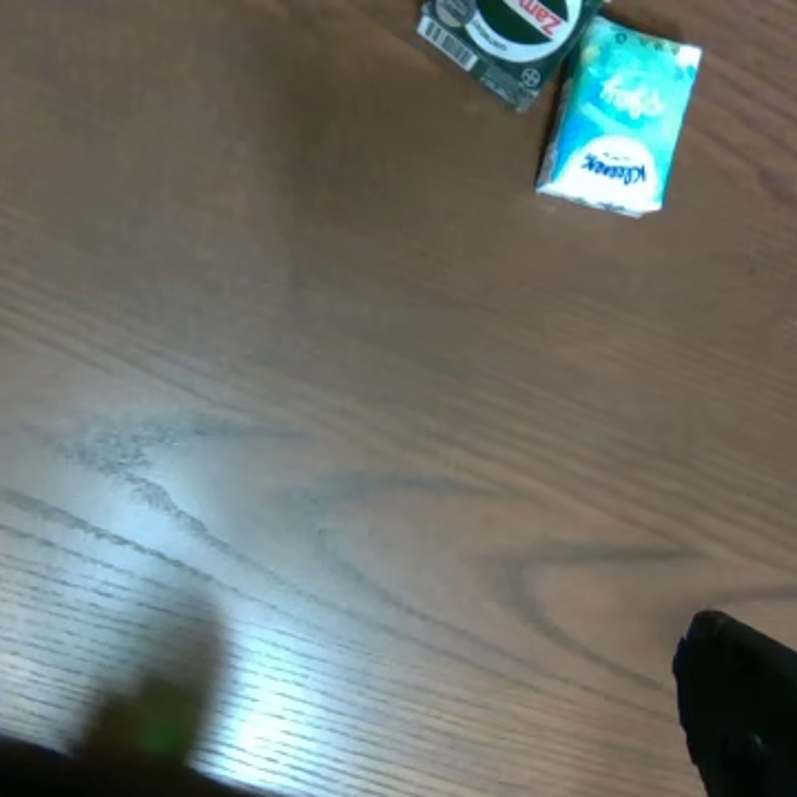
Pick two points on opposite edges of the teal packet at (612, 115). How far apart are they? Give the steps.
True size: about 5.1 cm
Endpoints: (565, 103), (678, 133)
Size in pixels = sqrt((678 - 565)^2 + (133 - 103)^2) = 117 px
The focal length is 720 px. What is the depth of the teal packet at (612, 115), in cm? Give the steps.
Depth = focal length * true size / size in pixels = 720 * 5.1 / 117 = 31.4 cm
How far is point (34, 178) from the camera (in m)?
0.324
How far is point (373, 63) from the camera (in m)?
0.333
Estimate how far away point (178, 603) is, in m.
0.353
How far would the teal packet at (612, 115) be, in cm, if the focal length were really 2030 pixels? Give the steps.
Depth = focal length * true size / size in pixels = 2030 * 5.1 / 117 = 88.5 cm
